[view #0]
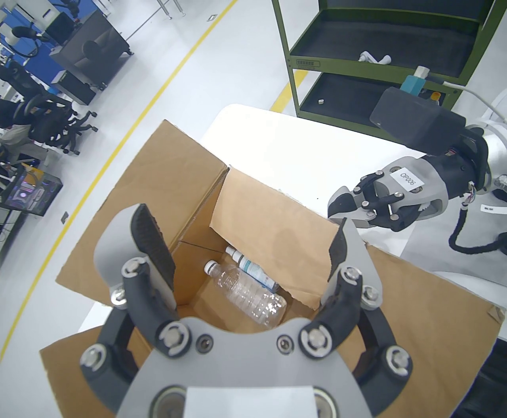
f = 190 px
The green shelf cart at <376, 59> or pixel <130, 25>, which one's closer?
green shelf cart at <376, 59>
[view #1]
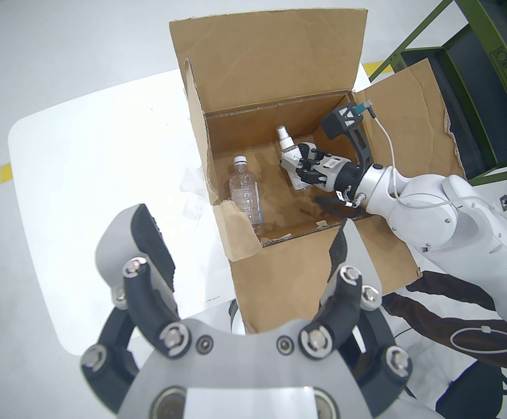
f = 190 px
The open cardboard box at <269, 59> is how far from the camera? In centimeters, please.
26
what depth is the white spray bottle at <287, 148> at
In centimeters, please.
40
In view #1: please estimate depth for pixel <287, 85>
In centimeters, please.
31
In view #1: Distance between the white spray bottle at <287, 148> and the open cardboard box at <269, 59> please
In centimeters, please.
17
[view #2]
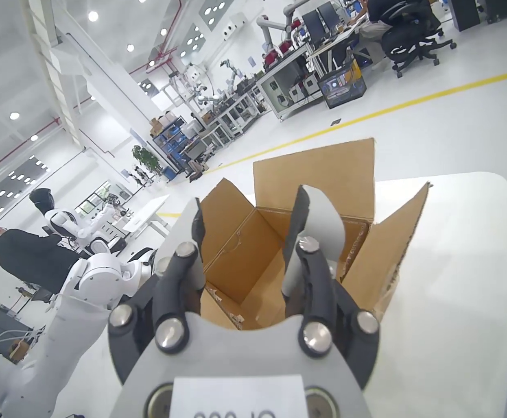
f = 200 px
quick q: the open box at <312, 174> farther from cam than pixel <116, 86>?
no
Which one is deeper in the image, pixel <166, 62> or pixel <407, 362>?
pixel <166, 62>
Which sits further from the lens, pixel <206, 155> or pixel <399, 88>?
pixel <206, 155>
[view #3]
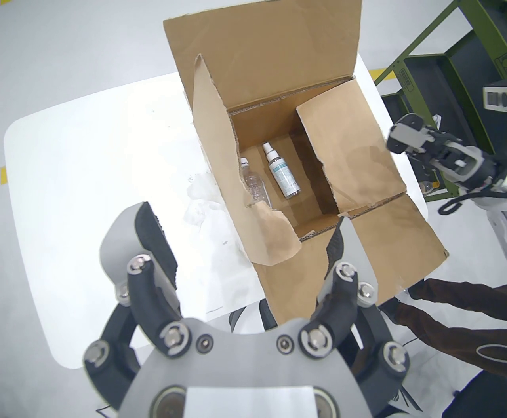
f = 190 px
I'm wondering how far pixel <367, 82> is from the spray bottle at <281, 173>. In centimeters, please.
43
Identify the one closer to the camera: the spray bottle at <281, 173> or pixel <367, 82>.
spray bottle at <281, 173>
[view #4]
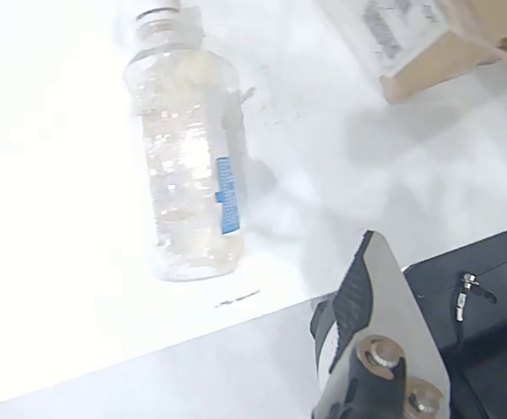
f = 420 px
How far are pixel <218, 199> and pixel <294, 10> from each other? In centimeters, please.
13
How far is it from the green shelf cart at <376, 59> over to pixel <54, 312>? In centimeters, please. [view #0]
269
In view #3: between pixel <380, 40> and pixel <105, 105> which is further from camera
pixel <380, 40>
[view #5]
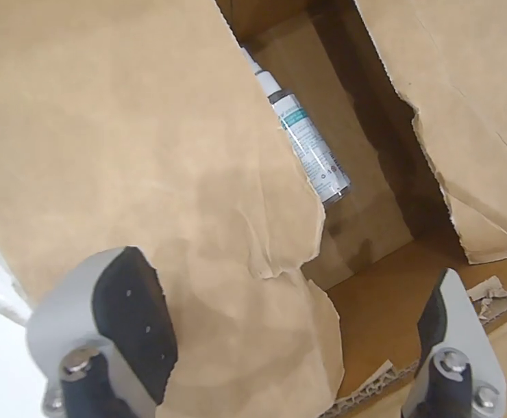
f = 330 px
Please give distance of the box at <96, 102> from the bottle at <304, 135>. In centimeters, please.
16
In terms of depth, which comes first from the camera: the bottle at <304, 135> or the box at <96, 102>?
box
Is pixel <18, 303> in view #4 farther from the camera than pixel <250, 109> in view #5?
yes
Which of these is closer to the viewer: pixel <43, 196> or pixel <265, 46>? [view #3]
pixel <265, 46>
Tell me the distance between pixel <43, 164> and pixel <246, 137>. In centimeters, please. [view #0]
342
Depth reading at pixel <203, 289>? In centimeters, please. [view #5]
13
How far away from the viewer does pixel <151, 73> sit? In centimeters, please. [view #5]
14
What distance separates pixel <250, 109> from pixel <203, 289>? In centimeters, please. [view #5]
7
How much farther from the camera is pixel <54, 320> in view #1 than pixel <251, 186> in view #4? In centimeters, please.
8
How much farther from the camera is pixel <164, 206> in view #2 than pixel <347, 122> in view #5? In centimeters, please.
430
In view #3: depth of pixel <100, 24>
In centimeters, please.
106
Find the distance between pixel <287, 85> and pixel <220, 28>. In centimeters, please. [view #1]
13
